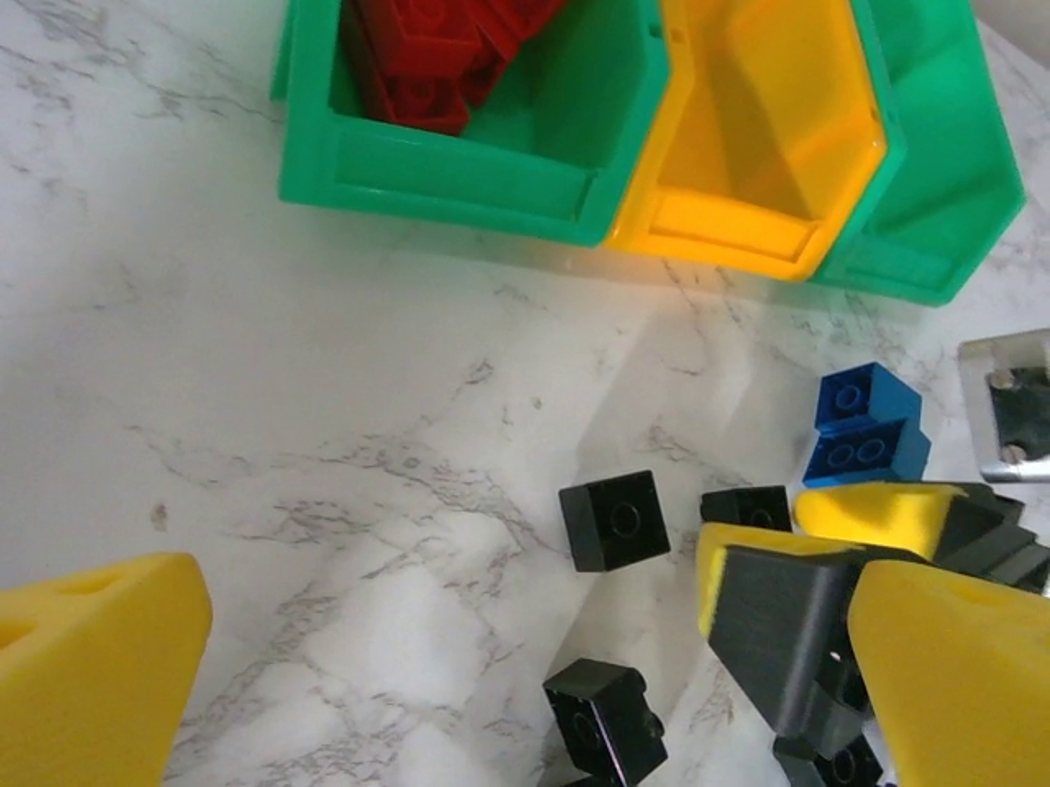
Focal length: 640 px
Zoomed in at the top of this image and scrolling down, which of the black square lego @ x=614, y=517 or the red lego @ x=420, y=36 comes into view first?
the red lego
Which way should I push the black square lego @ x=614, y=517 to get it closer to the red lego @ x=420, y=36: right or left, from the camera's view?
left
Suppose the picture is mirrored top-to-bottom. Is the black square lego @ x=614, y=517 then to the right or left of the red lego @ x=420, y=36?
right
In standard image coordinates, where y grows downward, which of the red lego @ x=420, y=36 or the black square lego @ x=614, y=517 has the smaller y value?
the red lego
